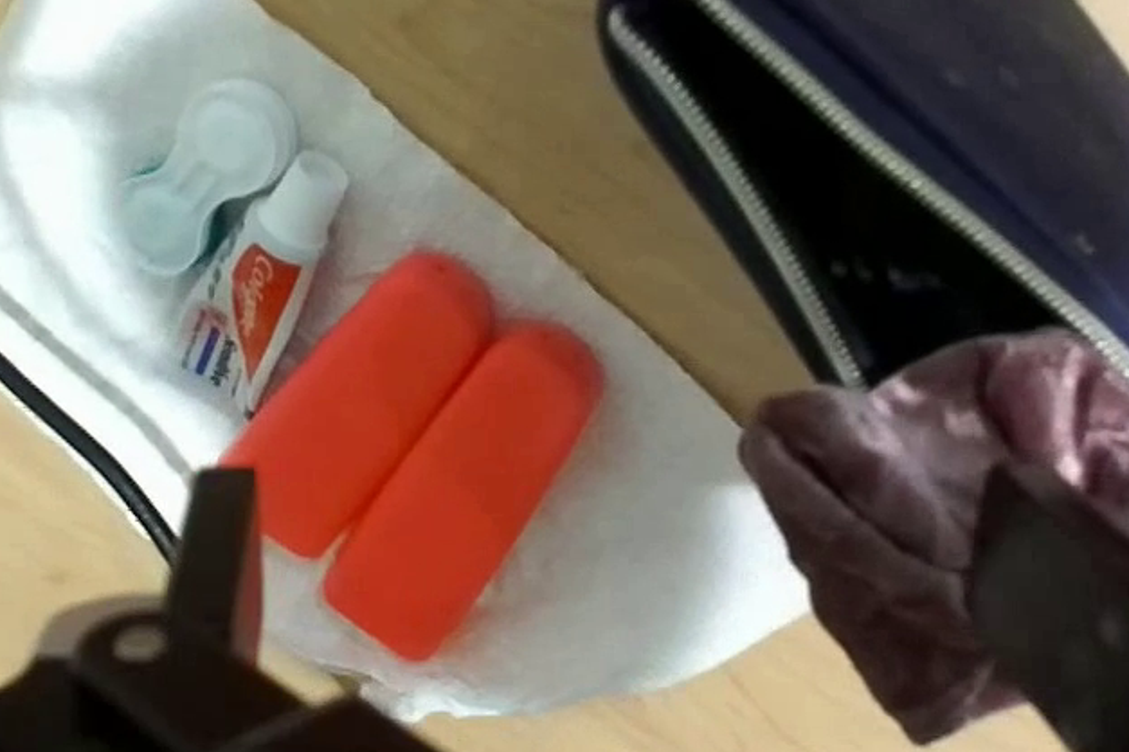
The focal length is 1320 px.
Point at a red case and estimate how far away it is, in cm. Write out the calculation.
Pixel: (460, 493)
Opposite edges: (414, 444), (529, 526)
Apparent size = √((529 - 414)² + (526 - 444)²) = 141 px
Physical size ≈ 3.9 cm
Distance = focal length · physical size / apparent size = 1320 · 3.9 / 141 = 36.5 cm
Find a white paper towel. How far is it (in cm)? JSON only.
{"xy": [658, 601], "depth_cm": 37.4}
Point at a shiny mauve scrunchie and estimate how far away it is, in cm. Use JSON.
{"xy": [910, 531], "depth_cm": 17.8}
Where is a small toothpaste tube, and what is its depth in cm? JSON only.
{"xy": [252, 304], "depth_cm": 37.0}
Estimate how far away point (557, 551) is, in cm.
38.4
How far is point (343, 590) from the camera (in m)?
0.399
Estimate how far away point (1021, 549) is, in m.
0.150
